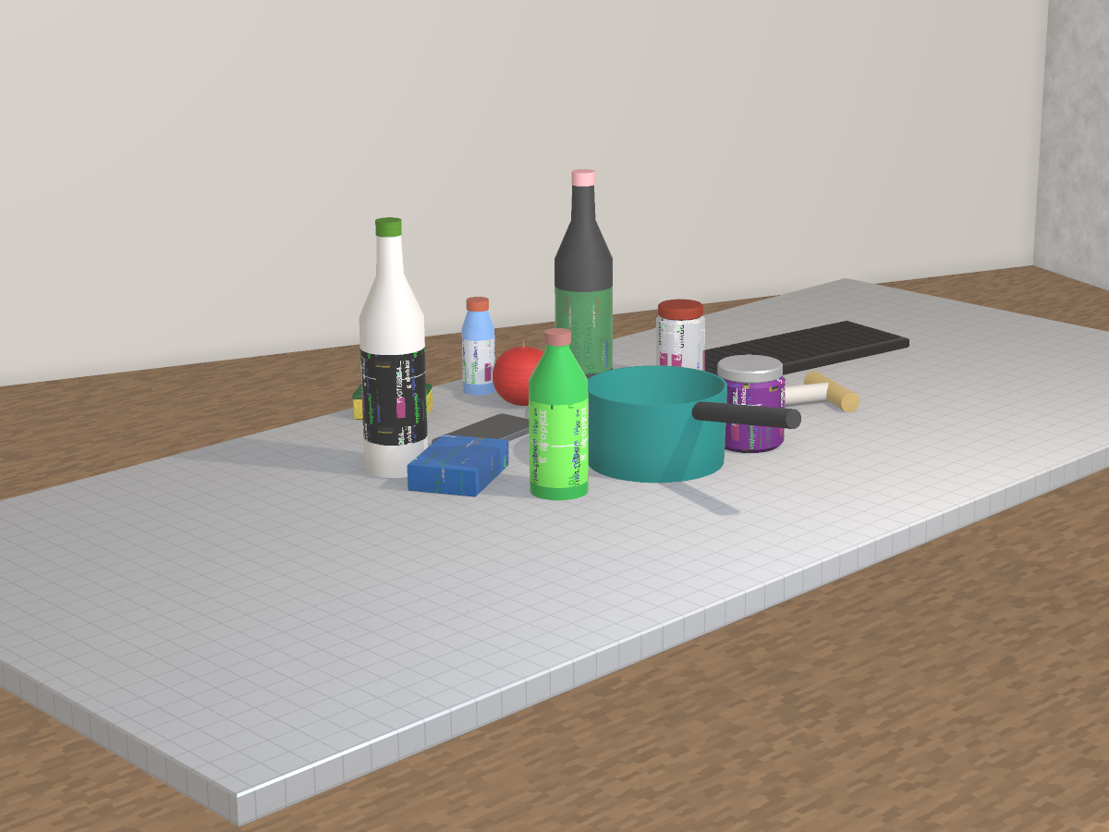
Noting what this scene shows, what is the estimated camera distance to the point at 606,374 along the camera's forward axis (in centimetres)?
252.4

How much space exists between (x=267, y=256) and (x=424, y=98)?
61.5 centimetres

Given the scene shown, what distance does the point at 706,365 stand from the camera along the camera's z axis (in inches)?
111.50

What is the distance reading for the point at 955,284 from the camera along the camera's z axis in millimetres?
6452

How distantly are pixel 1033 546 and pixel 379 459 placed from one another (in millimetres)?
2184

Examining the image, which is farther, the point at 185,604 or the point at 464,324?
the point at 464,324

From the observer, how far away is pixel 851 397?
2670 mm

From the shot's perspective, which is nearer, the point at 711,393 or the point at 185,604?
the point at 185,604

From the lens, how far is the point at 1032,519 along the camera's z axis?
14.486 feet

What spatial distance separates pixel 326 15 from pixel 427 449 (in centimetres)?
332.6

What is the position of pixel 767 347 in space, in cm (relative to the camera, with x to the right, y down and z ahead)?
(30.0, -9.7, 292.1)

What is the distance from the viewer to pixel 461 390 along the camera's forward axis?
2788 mm

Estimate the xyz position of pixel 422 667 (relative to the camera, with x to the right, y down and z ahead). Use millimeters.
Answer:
(-122, 233, 1919)

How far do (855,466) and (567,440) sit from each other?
1.203 ft

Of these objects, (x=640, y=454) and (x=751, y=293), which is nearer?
(x=640, y=454)

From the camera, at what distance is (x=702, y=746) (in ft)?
11.14

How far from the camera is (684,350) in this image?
106.60 inches
